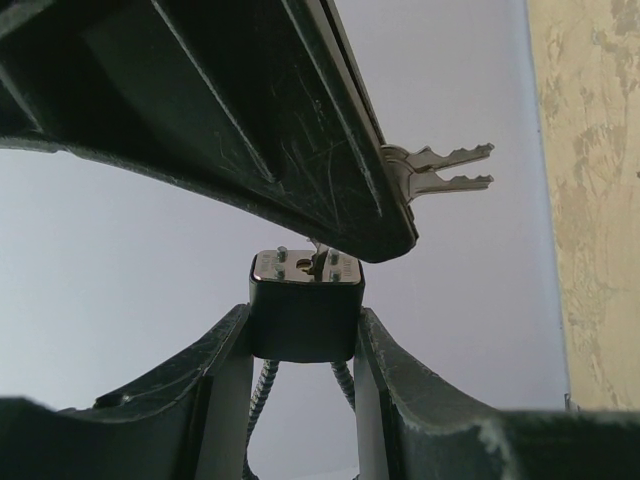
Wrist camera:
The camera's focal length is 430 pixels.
closer to camera: point <209, 42> or point <428, 360>?
Point <209, 42>.
How do point <299, 203> and point <102, 412> compare, which is closer to the camera?
Point <102, 412>.
Work out how far point <299, 203> is from point <233, 236>. Give it in cm.
62.9 cm.
